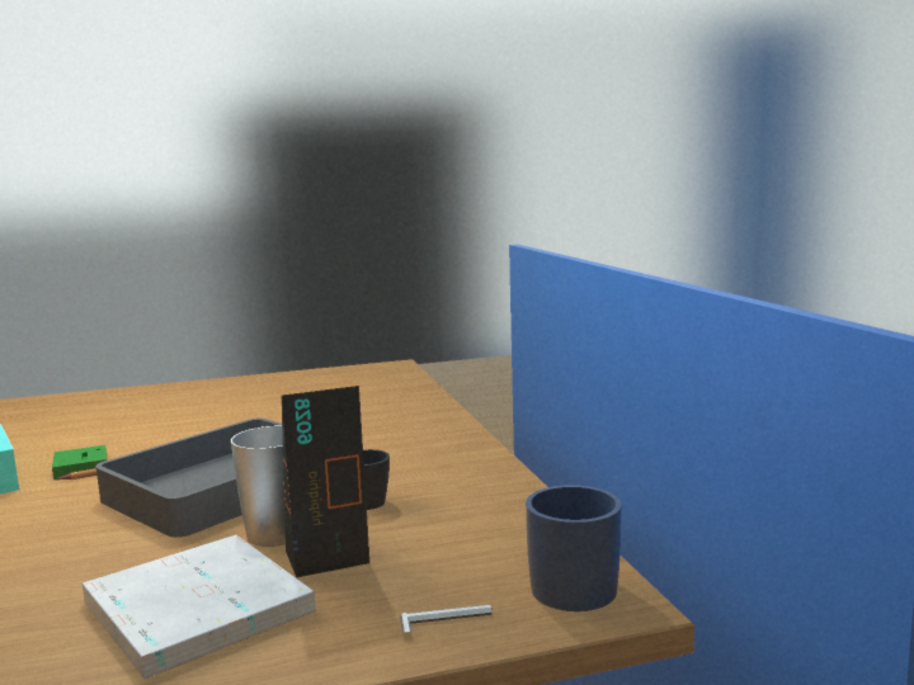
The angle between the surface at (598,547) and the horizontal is 89 deg.
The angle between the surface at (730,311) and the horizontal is 90 deg.
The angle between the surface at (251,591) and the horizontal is 0 deg.
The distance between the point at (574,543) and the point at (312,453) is 265 mm.
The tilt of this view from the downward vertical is 78 deg.
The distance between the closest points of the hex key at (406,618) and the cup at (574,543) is 46 mm.
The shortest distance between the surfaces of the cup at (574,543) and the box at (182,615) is 198 mm.
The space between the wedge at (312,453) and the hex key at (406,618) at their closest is 120 mm.
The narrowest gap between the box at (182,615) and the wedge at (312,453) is 18 mm.
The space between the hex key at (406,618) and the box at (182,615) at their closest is 81 mm.
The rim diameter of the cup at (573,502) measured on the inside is 77 mm.
